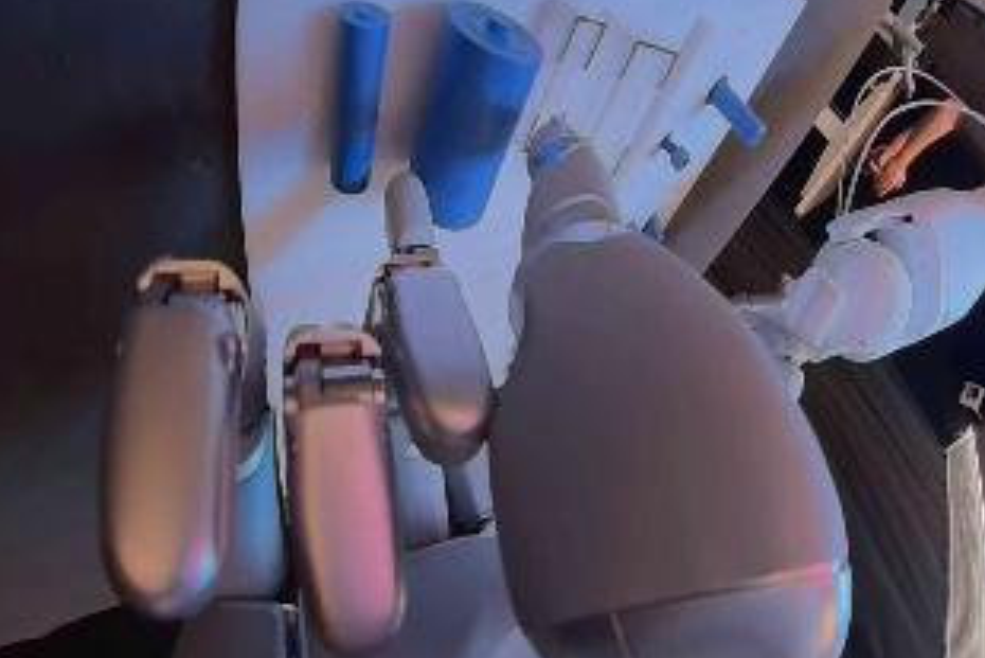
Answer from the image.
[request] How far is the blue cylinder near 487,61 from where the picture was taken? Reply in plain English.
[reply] Measured from the camera, the blue cylinder near 487,61 is 118 millimetres away.
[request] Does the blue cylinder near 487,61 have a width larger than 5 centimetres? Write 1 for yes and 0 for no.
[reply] 0
